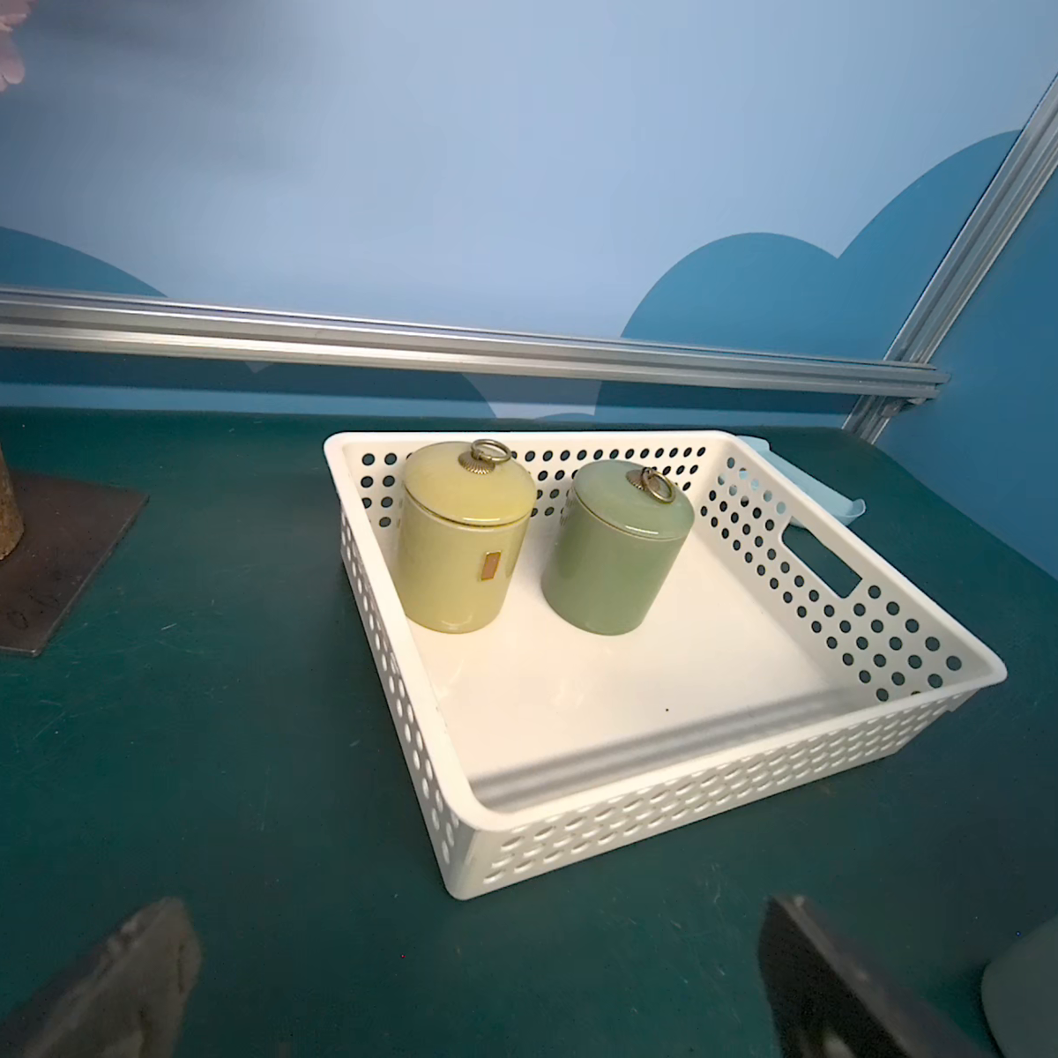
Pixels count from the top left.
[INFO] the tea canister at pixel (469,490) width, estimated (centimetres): 7
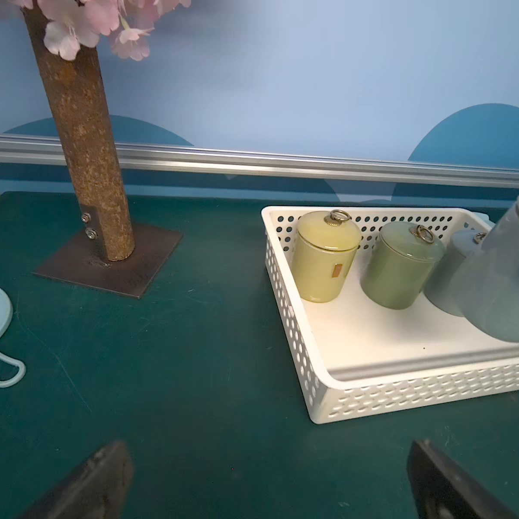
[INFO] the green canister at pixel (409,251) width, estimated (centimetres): 7
